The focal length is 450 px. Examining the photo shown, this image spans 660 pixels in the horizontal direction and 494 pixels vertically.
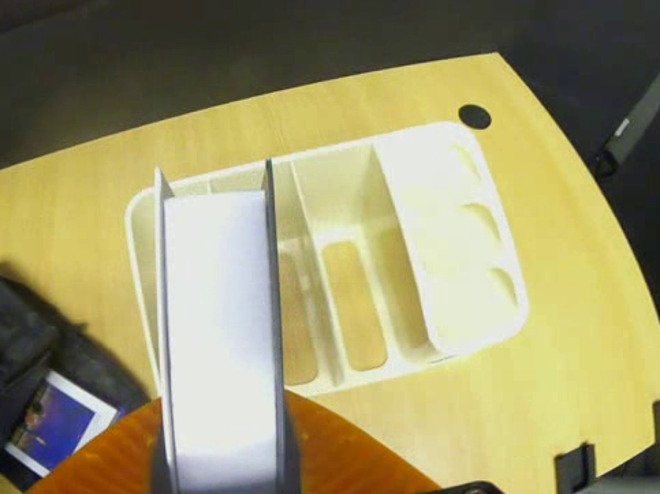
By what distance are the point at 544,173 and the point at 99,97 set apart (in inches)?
26.56

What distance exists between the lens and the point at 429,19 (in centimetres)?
55.8

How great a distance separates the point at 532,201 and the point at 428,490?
59.1 centimetres

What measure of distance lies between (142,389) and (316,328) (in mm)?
231

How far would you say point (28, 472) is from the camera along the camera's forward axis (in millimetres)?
375

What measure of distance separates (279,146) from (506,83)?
17.03 inches

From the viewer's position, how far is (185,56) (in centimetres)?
49.6

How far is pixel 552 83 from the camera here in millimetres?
780

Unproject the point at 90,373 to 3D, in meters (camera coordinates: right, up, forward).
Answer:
(-0.277, -0.182, 0.449)

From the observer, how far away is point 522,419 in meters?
0.466

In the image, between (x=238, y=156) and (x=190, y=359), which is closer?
(x=190, y=359)

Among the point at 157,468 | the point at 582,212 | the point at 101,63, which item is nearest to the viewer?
the point at 157,468

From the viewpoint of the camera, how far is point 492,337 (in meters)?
0.361

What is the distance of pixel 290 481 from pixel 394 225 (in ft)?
1.133

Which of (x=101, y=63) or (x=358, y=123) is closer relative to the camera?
(x=101, y=63)

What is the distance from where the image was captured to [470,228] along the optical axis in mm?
385

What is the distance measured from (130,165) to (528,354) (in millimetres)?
643

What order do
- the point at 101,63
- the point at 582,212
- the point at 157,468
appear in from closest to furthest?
the point at 157,468 → the point at 101,63 → the point at 582,212

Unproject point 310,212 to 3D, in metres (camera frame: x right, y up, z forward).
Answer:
(-0.022, 0.045, 0.504)

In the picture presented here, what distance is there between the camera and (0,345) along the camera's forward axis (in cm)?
39.8

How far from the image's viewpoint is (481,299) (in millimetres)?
368

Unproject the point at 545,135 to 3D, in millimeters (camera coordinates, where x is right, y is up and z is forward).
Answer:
(371, 192, 639)

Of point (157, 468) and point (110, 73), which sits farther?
point (110, 73)
